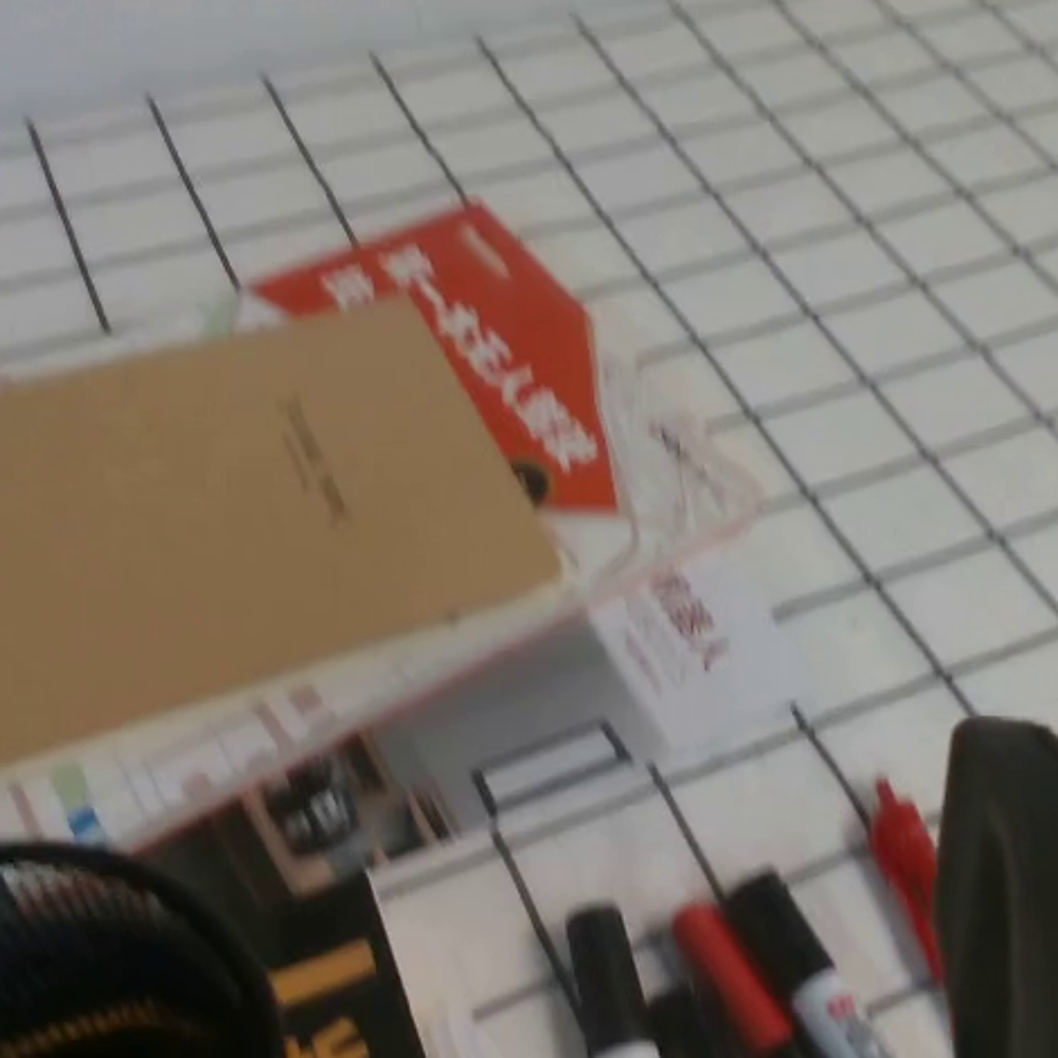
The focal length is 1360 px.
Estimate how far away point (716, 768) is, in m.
0.385
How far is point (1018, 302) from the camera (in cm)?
52.0
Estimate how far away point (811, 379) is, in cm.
48.7
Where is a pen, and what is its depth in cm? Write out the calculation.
Location: (766, 921)
Opposite edges: (779, 992), (831, 960)
Size in pixels = sqrt((831 - 779)^2 + (992 - 960)^2) = 61 px
True size: about 1.5 cm
Depth = focal length * true size / size in pixels = 1360 * 1.5 / 61 = 33.4 cm
